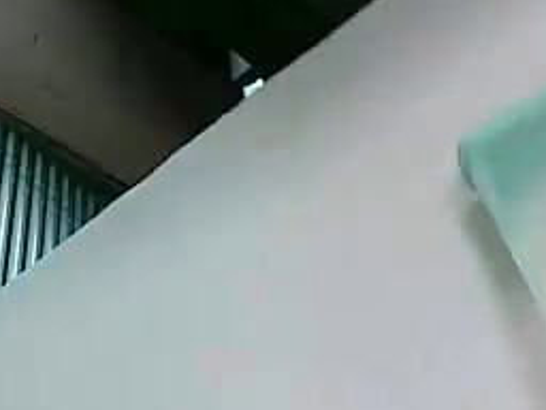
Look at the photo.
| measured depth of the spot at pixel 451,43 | 37.6 centimetres |
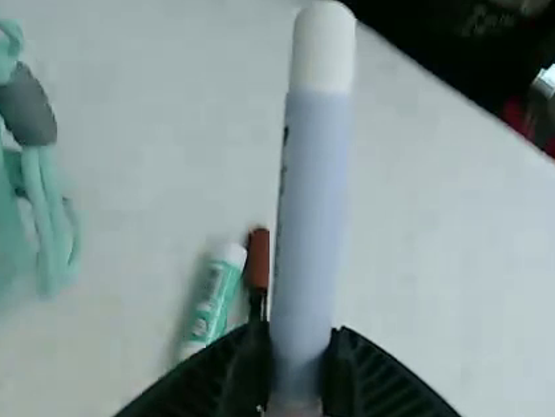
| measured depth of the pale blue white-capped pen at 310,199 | 12.5 centimetres |
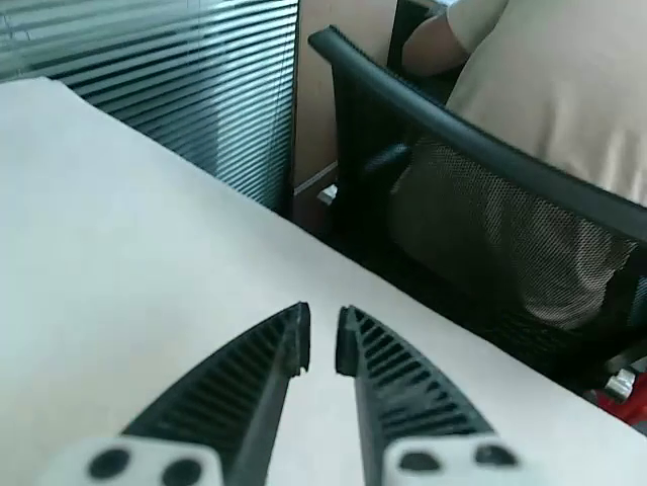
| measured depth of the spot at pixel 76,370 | 36.4 centimetres |
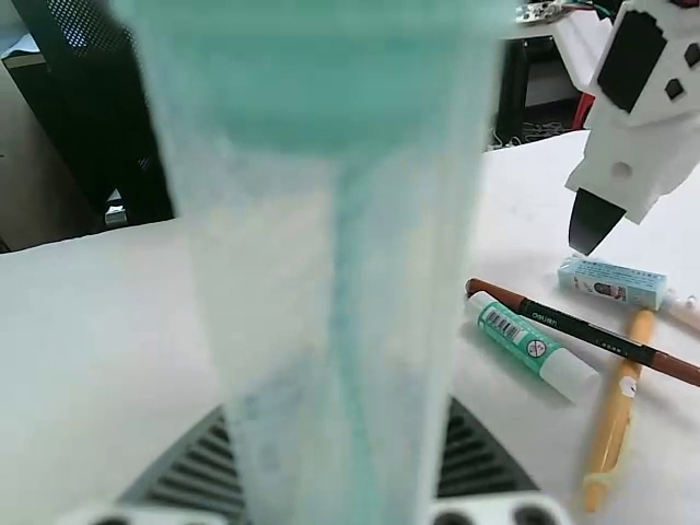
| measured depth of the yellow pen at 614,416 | 22.1 centimetres |
